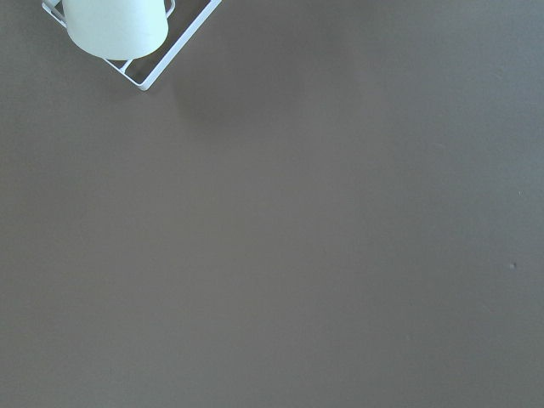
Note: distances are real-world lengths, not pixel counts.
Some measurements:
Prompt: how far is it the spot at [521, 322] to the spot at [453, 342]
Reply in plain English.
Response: The spot at [453, 342] lies at a distance from the spot at [521, 322] of about 0.069 m.

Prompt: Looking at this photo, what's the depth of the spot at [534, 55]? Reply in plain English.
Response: The estimated depth of the spot at [534, 55] from the camera is 0.388 m.

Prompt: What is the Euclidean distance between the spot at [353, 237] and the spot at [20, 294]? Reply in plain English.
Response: Taking depth into account, the spot at [353, 237] and the spot at [20, 294] are 0.322 m apart.

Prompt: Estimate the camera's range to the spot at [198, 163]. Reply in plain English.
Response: In camera coordinates, the spot at [198, 163] has a depth of 0.382 m.

